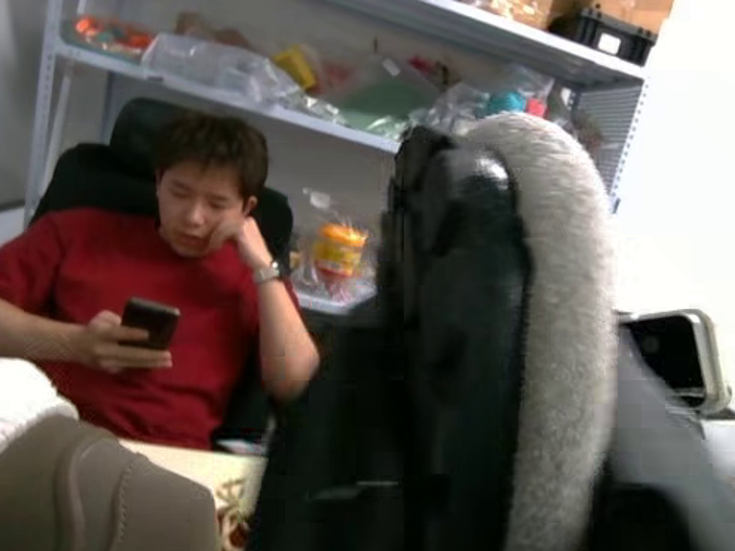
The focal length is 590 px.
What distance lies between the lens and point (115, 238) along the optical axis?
1.031 meters

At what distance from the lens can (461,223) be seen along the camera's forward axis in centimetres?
6.3

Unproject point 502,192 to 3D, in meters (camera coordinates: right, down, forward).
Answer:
(0.015, -0.009, 0.063)

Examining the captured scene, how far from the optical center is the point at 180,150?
0.959 meters

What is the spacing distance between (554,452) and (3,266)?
1115mm

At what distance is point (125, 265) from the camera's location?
39.89 inches

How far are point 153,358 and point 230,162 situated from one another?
1.089 feet

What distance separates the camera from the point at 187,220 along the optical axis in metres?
0.982

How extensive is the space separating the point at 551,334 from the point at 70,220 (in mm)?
1122

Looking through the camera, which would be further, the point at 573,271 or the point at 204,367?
the point at 204,367

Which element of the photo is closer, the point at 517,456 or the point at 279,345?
the point at 517,456

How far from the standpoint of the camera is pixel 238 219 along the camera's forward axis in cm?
101.7

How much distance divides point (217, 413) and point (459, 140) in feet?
3.321

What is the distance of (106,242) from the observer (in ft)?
3.367

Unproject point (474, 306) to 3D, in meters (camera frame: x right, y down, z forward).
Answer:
(0.011, 0.003, 0.060)

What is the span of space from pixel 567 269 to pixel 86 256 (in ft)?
3.520

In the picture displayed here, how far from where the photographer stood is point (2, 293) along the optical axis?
0.969m

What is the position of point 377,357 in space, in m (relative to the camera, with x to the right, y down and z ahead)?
(0.001, 0.010, 0.071)

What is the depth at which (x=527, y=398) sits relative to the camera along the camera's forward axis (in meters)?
0.059

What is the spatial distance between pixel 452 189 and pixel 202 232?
0.976 metres
